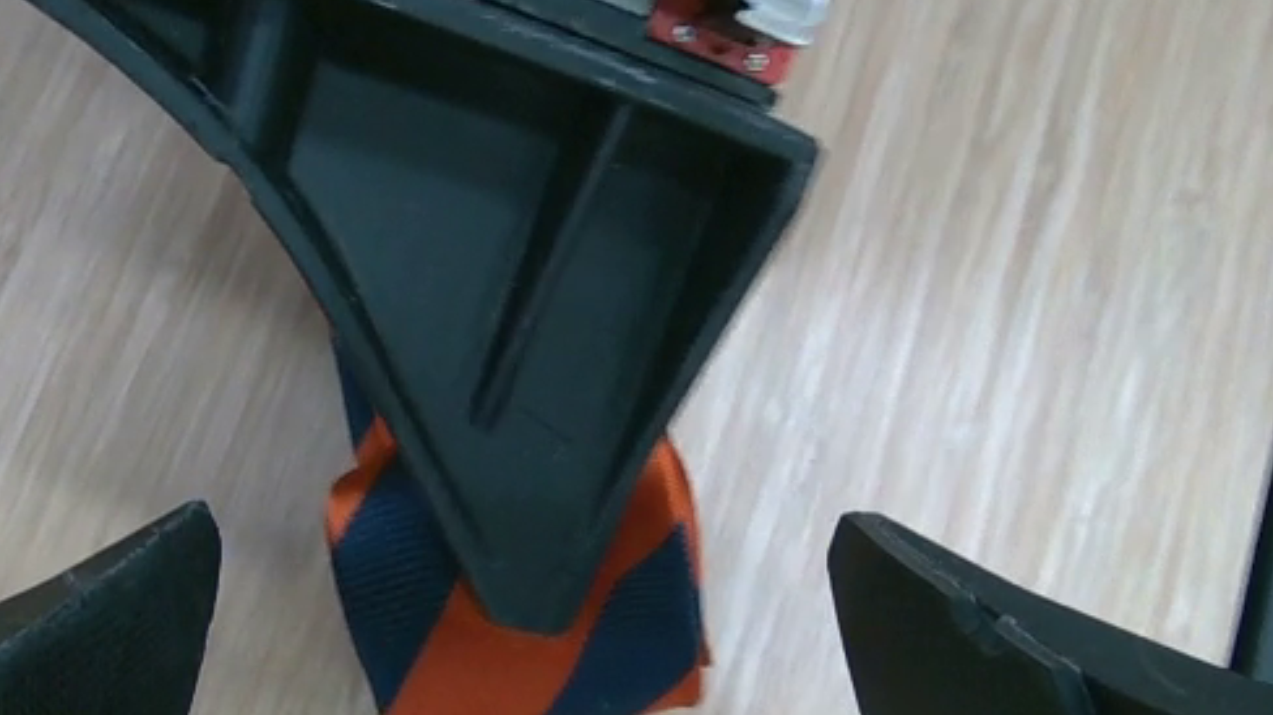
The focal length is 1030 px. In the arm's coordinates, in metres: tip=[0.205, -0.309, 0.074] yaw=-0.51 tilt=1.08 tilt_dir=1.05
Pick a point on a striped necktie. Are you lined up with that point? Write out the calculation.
Striped necktie: pixel (463, 682)
Going straight down, the gripper lands at: (532, 527)
Offset right in the image ≈ -0.010 m
Offset up in the image ≈ -0.023 m
Image right, in the arm's axes = (cos(yaw), sin(yaw)) = (cos(-0.51), sin(-0.51)) = (0.873, -0.488)
Image up, in the arm's axes = (-sin(yaw), cos(yaw)) = (0.488, 0.873)
Move = offset right × image right + offset up × image up = -0.010 × (0.873, -0.488) + (-0.023) × (0.488, 0.873) = (-0.020, -0.015) m
New position = tip + move = (0.205, -0.309) + (-0.020, -0.015) = (0.185, -0.324) m
Length of the move = √((-0.020)² + (-0.015)²) = 0.025 m
Lined up (within 0.02 m)? 0.025 ≥ 0.02, so no
